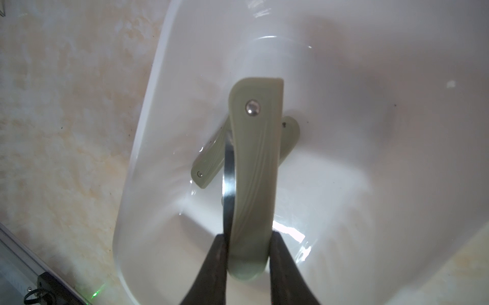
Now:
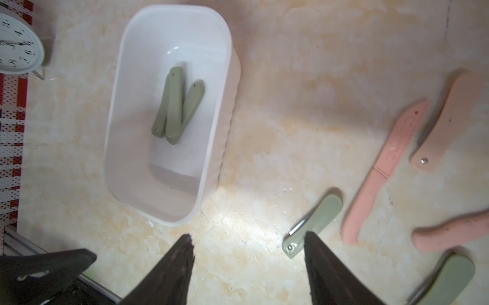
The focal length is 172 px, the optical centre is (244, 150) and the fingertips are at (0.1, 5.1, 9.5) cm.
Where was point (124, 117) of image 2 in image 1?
[155, 151]
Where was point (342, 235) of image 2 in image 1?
out of view
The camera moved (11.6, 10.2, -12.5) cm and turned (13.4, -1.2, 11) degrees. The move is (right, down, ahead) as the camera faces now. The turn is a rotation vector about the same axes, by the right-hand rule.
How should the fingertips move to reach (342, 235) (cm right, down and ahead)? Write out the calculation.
In image 1: out of view, so can't triangulate
Estimated depth ~ 20.6 cm
Right of the camera ~ 11.8 cm
Down from the camera ~ 9.5 cm
From the fingertips = (right, down, depth) - fingertips = (11.8, 9.5, 20.6) - (0.1, 5.1, 9.5) = (11.7, 4.4, 11.1) cm
Is that point where the fingertips would close? no
